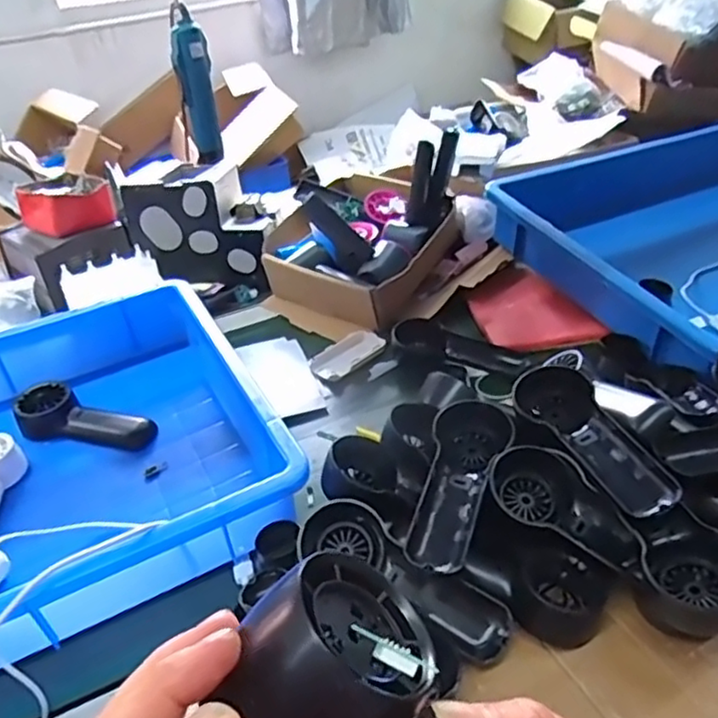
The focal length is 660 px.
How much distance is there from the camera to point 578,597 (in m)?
0.427

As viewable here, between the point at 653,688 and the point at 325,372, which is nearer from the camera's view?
the point at 653,688

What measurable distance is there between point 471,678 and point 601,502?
0.486 ft

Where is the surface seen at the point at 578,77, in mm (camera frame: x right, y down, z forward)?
(387, -495, 1155)

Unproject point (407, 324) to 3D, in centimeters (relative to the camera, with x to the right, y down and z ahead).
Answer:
(5.5, -3.9, 73.9)

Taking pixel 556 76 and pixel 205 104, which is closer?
pixel 205 104

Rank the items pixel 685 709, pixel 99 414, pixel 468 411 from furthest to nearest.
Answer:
pixel 99 414 → pixel 468 411 → pixel 685 709

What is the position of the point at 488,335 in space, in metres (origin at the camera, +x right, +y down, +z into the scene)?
(0.150, -0.027, 0.757)

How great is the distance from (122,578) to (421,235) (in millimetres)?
523

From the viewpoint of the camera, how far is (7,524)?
0.569m

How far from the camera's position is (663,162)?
3.595ft

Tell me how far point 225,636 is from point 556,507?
13.27 inches

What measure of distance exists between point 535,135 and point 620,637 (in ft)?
2.881

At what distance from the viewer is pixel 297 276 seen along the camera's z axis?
810 millimetres

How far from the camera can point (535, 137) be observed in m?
1.100

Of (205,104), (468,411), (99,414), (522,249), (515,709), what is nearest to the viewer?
(515,709)

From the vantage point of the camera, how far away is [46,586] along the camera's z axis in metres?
0.443

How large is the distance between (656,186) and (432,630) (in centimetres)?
95.9

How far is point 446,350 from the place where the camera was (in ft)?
2.363

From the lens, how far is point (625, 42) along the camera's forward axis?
1.121 metres

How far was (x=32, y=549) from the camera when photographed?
53.5 cm

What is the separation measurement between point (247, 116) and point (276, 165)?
24.8 cm

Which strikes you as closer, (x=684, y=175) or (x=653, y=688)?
(x=653, y=688)
